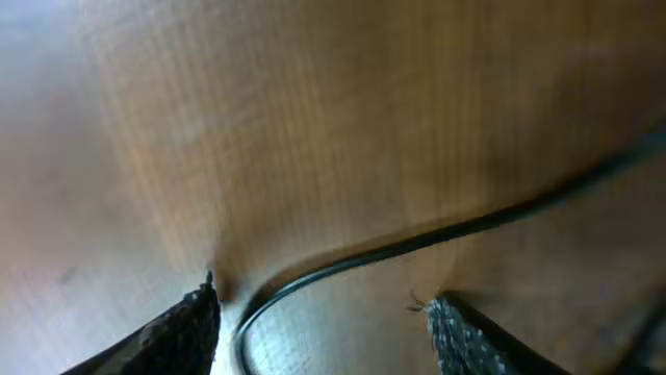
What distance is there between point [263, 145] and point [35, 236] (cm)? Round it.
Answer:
roughly 8 cm
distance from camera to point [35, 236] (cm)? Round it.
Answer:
I'd say 10 cm.
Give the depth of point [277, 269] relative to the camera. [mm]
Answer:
The camera is 95 mm from point [277, 269].
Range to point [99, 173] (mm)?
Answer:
88 mm or so.
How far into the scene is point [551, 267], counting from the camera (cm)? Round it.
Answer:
Point [551, 267] sits about 9 cm away.
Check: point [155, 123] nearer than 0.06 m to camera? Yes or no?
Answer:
no
